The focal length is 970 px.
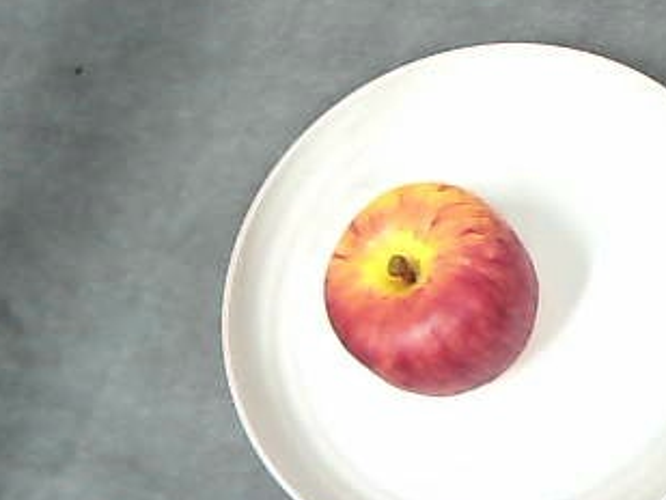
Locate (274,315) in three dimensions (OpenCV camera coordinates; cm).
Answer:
(-2.3, 2.6, 38.7)

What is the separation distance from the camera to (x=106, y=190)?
0.455 meters

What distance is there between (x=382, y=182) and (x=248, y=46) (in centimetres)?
10.2

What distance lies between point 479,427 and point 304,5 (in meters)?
0.213

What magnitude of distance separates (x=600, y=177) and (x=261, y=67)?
0.164 metres

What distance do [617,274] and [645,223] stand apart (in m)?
0.022

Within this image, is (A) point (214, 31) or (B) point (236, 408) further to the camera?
(A) point (214, 31)

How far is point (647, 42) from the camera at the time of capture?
1.290 ft

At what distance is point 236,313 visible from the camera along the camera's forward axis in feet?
1.259

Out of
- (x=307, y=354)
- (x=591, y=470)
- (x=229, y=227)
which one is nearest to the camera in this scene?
(x=591, y=470)

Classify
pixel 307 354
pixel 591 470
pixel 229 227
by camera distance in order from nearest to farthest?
pixel 591 470 < pixel 307 354 < pixel 229 227

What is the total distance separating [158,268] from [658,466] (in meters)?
0.227

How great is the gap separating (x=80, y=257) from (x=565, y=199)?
8.46 inches

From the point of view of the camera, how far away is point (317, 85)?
43.9cm

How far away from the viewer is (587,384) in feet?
1.147

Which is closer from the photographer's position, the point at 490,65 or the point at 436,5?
the point at 490,65

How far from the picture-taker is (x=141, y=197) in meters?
0.448

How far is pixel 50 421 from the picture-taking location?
422 millimetres

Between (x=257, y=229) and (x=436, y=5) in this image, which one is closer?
(x=257, y=229)

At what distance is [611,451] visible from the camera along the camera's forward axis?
0.335 meters

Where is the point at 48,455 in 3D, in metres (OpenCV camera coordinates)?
(-0.119, 0.087, 0.416)

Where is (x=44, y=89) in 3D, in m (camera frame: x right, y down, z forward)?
(-0.136, -0.075, 0.487)

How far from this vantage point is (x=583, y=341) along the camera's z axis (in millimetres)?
357
